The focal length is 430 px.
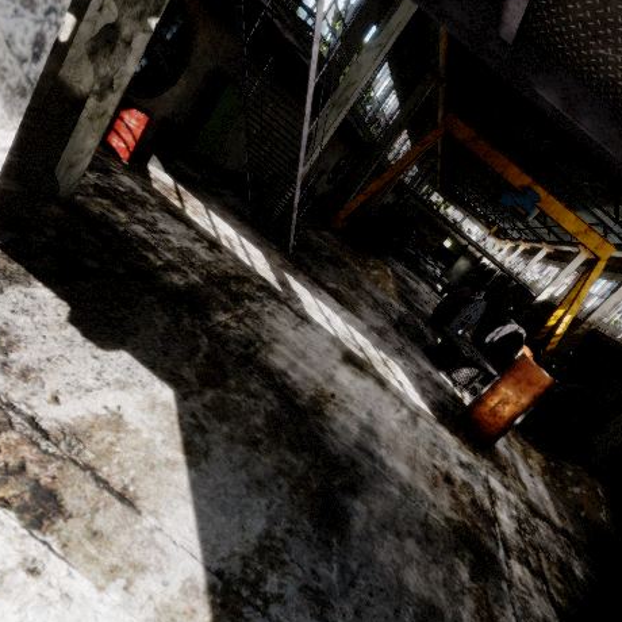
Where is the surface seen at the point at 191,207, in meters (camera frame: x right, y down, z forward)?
(-2.51, -2.17, 9.83)

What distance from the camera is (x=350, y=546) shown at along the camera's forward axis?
13.4 ft

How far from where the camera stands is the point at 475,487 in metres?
6.99

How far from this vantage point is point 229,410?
476cm

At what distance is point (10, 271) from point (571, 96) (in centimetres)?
499

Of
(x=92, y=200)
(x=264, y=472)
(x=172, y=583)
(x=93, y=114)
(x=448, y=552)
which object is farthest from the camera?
(x=92, y=200)

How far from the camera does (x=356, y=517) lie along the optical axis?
451 centimetres

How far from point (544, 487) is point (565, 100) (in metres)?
9.38

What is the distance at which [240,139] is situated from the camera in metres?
15.6

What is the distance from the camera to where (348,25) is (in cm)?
1652

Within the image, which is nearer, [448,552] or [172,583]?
[172,583]

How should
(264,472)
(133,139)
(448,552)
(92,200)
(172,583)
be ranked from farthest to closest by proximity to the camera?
(133,139) → (92,200) → (448,552) → (264,472) → (172,583)

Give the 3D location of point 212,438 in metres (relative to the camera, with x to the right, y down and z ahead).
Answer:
(-0.94, 1.26, 4.24)

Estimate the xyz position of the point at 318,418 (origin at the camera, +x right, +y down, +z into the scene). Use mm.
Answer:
(123, 1471, 5750)

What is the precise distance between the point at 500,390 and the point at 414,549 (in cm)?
446

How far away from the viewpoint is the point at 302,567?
355 centimetres

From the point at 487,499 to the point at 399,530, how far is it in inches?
118

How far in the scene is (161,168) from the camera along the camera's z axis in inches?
419

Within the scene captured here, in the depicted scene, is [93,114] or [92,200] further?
[92,200]

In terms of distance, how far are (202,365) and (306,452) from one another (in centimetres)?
158

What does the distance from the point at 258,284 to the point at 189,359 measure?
11.8ft

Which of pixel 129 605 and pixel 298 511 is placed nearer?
pixel 129 605

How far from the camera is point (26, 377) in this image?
3593 millimetres
